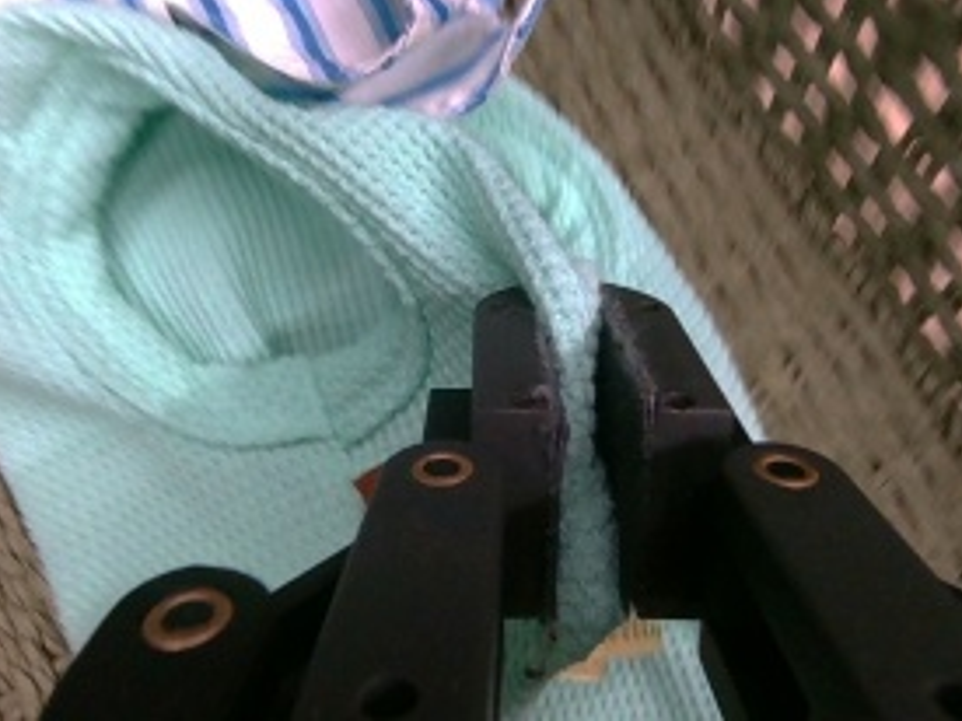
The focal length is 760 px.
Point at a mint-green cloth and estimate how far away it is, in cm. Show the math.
Location: (183, 260)
Edge pixels: (14, 488), (571, 131)
Apparent span = √((571 - 14)² + (488 - 131)²) = 662 px
Physical span ≈ 11.4 cm
Distance from the camera = focal length · physical span / apparent span = 760 · 11.4 / 662 = 13.1 cm
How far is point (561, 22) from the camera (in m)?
0.172
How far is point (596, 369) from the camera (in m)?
0.095
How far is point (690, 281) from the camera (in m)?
0.163
